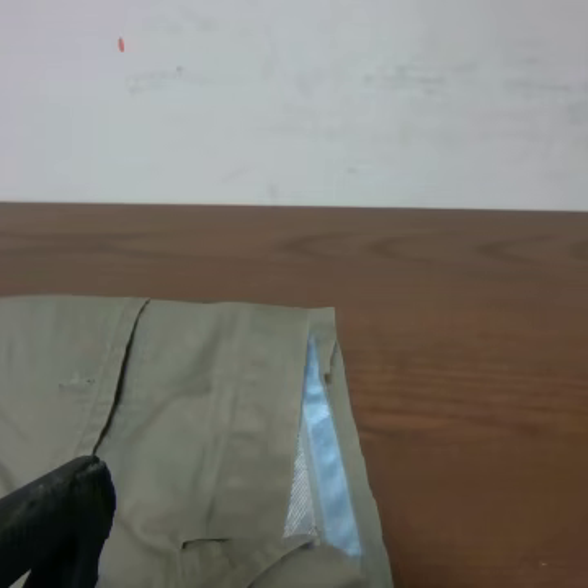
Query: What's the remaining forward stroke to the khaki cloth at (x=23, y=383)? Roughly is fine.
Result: 17 centimetres
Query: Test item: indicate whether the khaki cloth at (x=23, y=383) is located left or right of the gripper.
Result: Left
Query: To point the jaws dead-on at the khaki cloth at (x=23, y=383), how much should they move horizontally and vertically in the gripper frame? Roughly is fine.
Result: 19 centimetres to the left / 10 centimetres down
